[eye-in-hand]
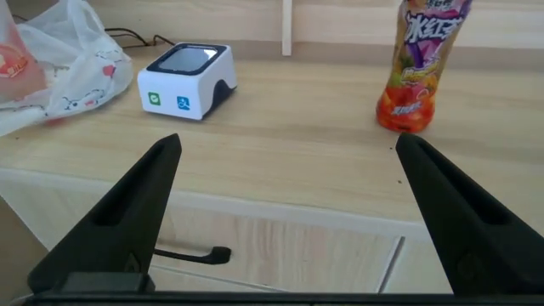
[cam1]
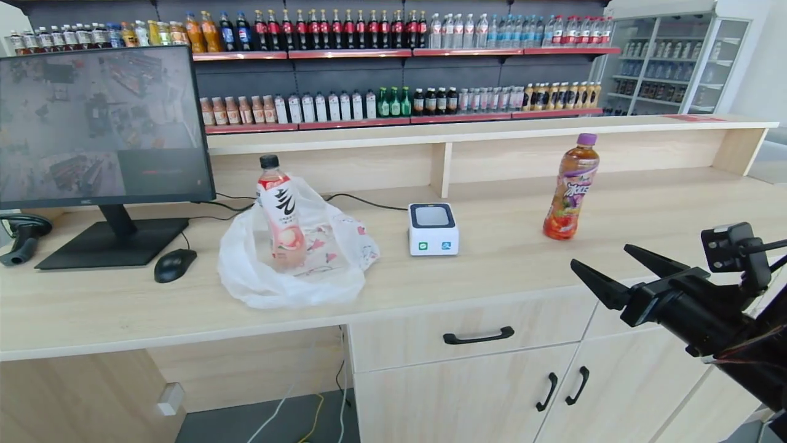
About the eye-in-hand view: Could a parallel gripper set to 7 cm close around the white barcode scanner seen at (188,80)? No.
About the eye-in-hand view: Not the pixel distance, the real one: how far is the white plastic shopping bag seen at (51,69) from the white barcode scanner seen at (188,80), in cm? About 37.1 cm.
